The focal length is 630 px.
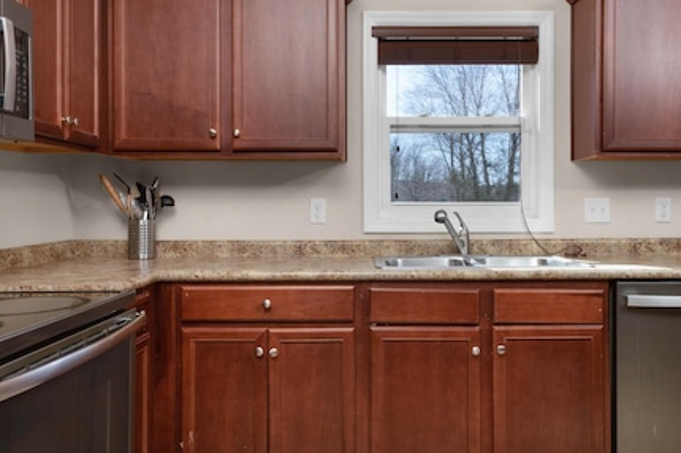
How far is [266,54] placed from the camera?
2.60 m

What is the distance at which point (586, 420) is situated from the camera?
7.38 ft

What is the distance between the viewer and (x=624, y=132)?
255 cm

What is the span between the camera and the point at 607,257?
280 cm

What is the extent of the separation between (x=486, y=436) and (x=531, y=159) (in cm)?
132

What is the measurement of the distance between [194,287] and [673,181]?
2.19 m

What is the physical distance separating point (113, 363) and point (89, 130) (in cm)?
110

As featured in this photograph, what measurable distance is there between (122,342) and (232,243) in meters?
1.20

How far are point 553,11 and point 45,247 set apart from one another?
8.07 ft

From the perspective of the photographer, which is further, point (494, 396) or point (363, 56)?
point (363, 56)

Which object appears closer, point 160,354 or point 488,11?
point 160,354

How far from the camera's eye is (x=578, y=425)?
2.25 m

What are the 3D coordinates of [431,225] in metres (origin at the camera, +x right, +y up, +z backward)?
(0.42, 0.00, -2.92)

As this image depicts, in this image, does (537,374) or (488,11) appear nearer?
(537,374)

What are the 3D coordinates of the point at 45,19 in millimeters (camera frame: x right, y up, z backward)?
(-980, 687, -2187)

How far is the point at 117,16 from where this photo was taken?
2.63 metres

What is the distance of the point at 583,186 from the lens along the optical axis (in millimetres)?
2902

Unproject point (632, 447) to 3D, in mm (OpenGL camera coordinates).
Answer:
(1057, -799, -2226)

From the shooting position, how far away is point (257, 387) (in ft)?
7.55

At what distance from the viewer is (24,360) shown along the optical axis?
1.30 meters

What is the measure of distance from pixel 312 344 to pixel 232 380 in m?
0.32
